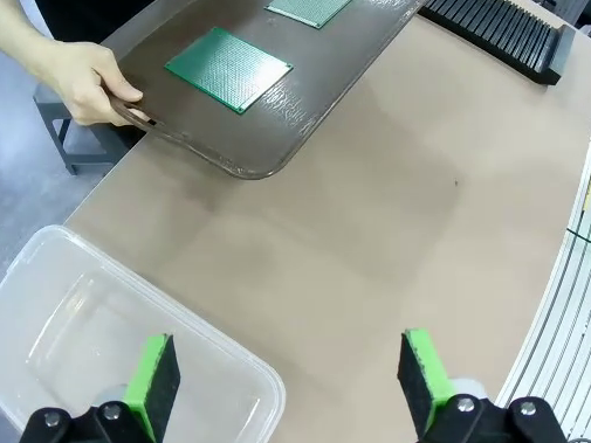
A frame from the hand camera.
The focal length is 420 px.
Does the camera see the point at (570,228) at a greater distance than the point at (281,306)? yes
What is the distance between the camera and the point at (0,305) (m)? 0.391 meters
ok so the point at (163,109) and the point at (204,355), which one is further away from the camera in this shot the point at (204,355)
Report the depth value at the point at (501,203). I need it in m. 0.550 meters
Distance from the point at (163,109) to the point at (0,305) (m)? 0.291 meters
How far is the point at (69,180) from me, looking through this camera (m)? 1.514 meters
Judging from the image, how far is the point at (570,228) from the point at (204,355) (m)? 0.673 meters
